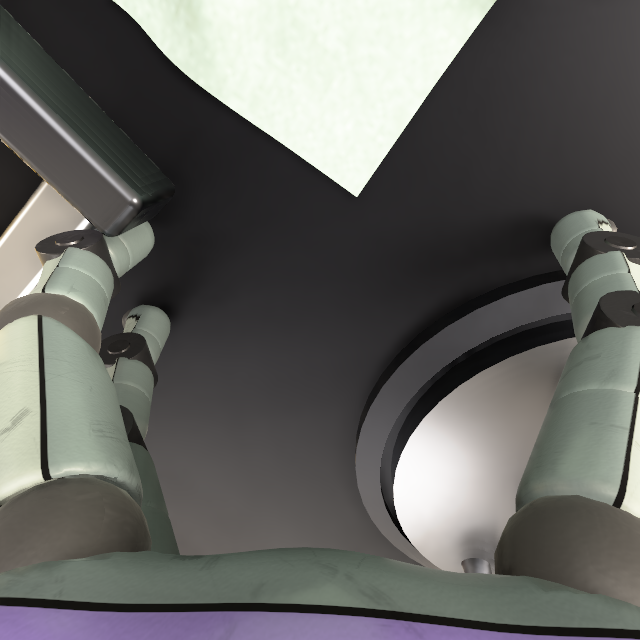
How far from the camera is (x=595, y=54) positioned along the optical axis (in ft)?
0.356

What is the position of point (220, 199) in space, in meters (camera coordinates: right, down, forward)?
(-0.033, -0.040, 0.132)

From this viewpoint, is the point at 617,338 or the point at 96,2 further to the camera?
the point at 96,2

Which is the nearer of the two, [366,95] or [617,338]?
[617,338]

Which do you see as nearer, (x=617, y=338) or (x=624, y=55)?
(x=617, y=338)

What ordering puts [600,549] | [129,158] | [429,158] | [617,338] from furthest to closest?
[429,158] → [129,158] → [617,338] → [600,549]

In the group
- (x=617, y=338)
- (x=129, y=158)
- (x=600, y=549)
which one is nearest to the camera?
(x=600, y=549)

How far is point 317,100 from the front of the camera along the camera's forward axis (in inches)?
4.59

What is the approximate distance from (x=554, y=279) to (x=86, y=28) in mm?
160

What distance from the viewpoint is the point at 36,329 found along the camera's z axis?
6.9 centimetres

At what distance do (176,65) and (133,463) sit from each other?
11.0 centimetres

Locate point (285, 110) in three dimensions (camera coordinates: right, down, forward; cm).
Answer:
(-1.0, -6.2, 11.8)

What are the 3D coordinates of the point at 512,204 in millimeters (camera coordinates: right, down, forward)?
(61, -37, 127)

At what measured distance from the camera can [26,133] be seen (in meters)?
0.089

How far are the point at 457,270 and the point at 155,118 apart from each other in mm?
109

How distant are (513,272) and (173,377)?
0.448ft

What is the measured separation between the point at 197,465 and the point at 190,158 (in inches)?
5.35

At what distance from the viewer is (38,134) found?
8.9 cm

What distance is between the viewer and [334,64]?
11.2cm

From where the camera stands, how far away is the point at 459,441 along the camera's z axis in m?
0.144

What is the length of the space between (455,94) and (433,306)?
2.63 inches

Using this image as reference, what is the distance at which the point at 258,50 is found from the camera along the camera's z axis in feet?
0.367

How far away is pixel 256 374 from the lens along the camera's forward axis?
163 mm
